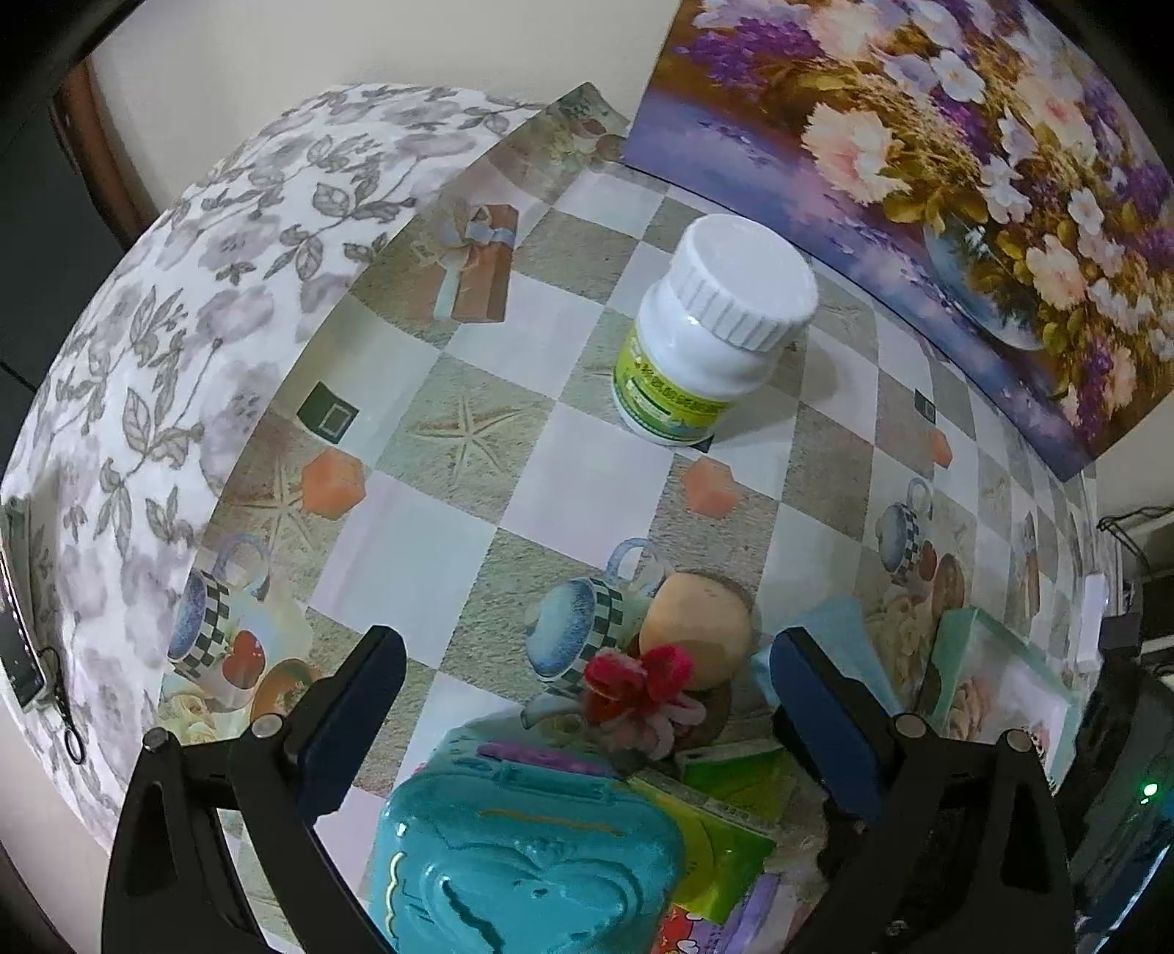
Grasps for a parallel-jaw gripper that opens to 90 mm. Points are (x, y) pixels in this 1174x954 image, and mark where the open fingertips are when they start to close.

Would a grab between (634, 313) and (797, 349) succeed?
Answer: Yes

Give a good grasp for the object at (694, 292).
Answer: [[633, 265], [800, 379]]

